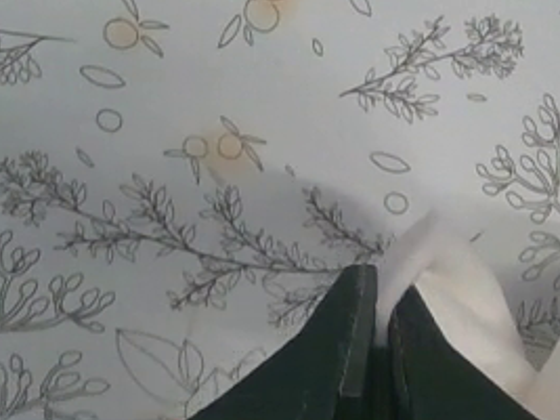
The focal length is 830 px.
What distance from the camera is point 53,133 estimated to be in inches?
8.61

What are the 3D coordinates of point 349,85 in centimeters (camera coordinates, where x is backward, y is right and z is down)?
(-22.5, 1.9, -3.4)

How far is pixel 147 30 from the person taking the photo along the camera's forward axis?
0.722ft

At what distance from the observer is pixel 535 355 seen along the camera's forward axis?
23.0cm

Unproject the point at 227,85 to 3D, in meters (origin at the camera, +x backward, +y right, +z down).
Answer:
(-0.222, -0.013, -0.033)

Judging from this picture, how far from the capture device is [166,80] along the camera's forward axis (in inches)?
8.69

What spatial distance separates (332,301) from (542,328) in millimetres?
128

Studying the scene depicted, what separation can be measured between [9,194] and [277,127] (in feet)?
0.231

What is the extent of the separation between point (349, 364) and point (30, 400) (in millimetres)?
144

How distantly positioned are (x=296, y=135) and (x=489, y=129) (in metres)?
0.055

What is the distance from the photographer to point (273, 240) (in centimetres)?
22.4

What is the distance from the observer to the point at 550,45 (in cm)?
23.0

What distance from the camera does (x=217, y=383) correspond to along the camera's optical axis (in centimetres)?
22.4

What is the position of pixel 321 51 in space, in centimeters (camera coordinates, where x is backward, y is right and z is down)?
(-22.4, 1.2, -4.3)

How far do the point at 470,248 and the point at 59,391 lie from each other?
11.5cm

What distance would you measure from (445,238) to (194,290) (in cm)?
7.0

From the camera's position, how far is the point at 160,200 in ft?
0.726

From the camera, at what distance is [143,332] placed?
0.727 feet
